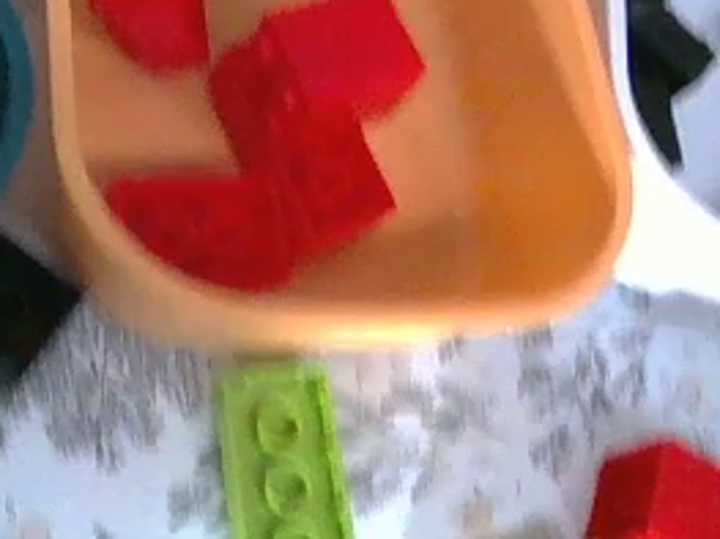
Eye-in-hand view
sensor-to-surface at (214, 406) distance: 303 mm
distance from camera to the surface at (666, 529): 314 mm
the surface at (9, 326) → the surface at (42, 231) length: 38 mm
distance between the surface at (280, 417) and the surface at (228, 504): 29 mm
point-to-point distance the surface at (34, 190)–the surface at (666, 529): 202 mm
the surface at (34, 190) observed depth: 297 mm
